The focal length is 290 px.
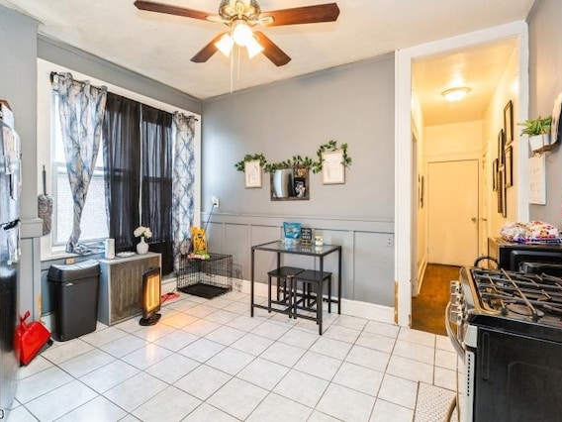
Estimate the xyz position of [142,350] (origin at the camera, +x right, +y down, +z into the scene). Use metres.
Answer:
(-1.18, 1.18, 2.44)

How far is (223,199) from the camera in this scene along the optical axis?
4.24m

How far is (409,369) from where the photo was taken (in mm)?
2261

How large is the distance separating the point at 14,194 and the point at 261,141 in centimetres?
267

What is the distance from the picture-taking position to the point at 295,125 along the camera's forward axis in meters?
3.63

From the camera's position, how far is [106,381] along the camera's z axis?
1993mm

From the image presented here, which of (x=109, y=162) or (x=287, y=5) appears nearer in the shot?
(x=287, y=5)

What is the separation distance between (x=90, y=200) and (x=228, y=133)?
6.48ft

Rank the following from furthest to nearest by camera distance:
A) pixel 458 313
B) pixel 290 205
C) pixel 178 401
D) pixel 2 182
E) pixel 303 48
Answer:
1. pixel 290 205
2. pixel 303 48
3. pixel 178 401
4. pixel 2 182
5. pixel 458 313

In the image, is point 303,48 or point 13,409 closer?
point 13,409

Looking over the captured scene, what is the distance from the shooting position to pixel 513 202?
9.88 feet

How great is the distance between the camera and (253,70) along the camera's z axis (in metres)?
3.42

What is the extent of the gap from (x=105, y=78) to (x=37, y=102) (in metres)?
0.82

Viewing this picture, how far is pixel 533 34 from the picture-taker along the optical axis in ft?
7.96

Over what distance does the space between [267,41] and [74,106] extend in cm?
206

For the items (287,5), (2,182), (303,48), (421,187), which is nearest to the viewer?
(2,182)

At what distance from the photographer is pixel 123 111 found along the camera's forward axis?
325cm

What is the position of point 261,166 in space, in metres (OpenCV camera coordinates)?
(-0.26, -0.59, 3.89)

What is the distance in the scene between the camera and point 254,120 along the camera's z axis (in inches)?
155

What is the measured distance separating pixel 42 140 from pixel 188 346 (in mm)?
2292

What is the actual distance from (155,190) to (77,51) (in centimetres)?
164

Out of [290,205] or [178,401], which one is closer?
[178,401]

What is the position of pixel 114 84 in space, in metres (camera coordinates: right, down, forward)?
(-1.88, -1.42, 3.21)
